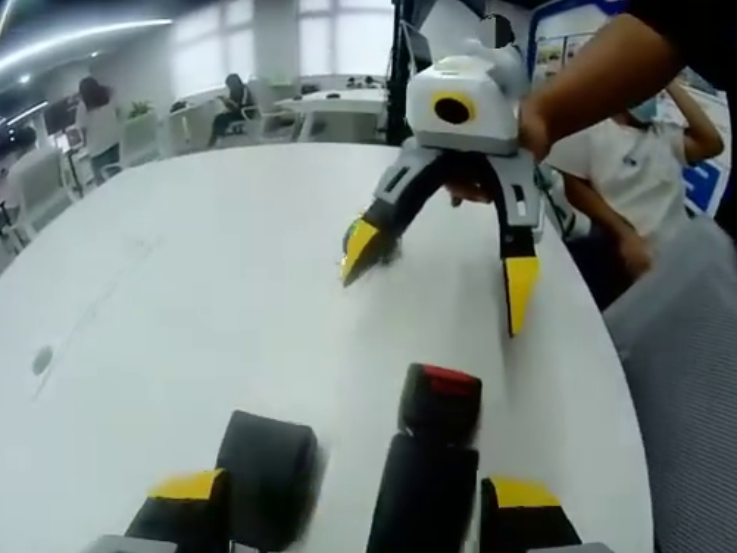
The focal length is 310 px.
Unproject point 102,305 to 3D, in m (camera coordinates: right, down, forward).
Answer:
(-0.312, 0.017, 0.270)

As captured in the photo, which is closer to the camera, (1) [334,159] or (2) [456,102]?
(2) [456,102]

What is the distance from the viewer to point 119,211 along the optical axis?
50.5 cm

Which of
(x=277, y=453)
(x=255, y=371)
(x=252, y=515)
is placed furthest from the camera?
(x=255, y=371)

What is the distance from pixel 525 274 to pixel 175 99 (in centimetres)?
544.5

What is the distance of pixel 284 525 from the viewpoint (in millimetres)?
116

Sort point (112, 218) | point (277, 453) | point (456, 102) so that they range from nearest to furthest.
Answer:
point (277, 453) → point (456, 102) → point (112, 218)

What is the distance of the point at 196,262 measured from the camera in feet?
1.08

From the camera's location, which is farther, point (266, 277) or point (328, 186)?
point (328, 186)

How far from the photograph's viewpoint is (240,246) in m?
0.35

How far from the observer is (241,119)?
345.9 cm

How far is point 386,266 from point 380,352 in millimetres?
112

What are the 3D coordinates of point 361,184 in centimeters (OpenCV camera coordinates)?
(-1.1, -15.6, 51.3)

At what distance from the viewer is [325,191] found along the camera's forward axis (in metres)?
0.48

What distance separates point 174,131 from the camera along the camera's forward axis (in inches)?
141.19

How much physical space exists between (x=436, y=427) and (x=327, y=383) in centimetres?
8.4

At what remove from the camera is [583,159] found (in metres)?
0.74

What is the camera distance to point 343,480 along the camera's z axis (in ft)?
0.51

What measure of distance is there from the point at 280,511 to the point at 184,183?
26.47 inches

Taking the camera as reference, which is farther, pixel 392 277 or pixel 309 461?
pixel 392 277

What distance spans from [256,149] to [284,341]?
710mm

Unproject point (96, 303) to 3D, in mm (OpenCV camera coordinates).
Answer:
(-327, 14, 272)

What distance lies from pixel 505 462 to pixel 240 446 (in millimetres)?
165
